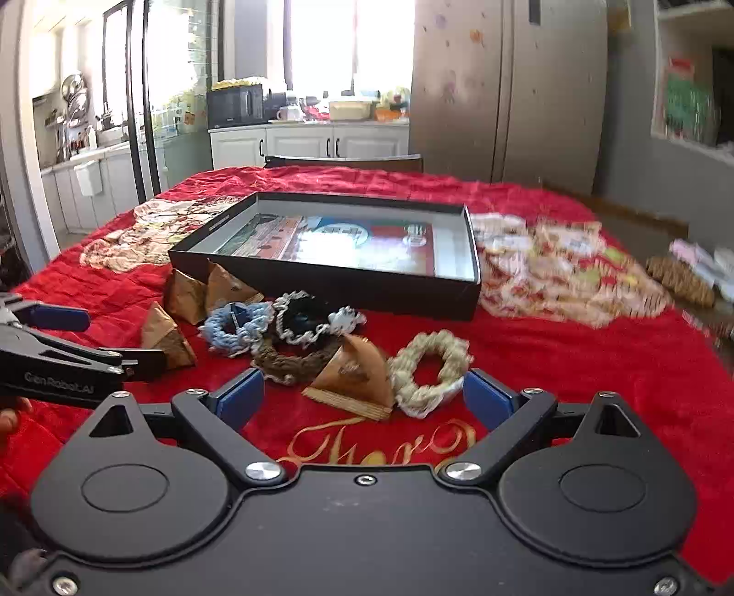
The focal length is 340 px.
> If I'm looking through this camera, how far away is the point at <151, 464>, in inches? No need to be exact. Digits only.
2
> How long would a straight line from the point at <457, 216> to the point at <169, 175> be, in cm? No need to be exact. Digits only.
212
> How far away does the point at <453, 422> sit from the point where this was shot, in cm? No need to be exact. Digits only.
20
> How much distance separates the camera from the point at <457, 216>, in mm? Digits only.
462
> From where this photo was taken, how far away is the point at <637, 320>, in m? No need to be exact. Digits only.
0.29
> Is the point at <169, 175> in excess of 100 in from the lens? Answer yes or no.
no
